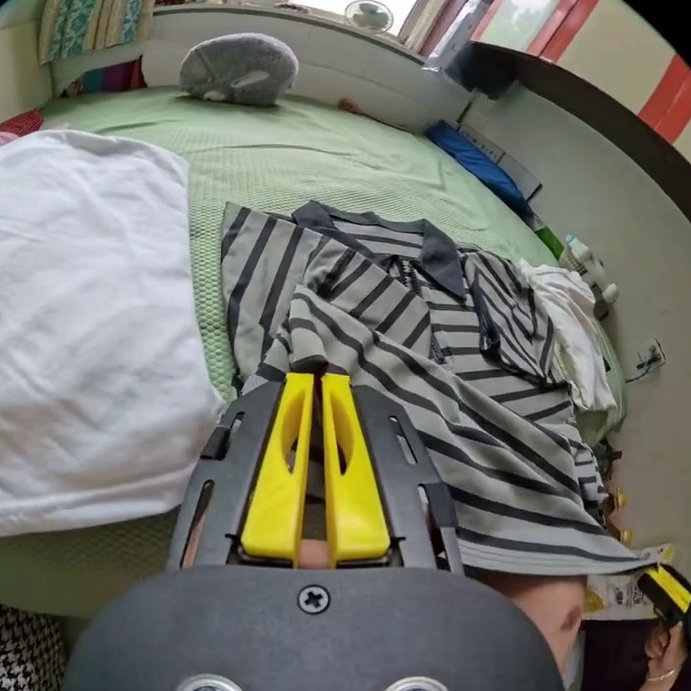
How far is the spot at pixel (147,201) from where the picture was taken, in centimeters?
roughly 23.3 centimeters
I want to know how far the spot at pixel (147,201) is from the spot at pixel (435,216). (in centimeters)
roughly 59.8 centimeters
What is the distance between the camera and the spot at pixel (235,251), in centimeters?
roughly 32.1 centimeters
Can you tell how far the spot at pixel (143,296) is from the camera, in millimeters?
roughly 178 millimeters
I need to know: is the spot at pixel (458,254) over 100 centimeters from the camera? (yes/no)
no
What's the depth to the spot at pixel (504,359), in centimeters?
roughly 39.9 centimeters
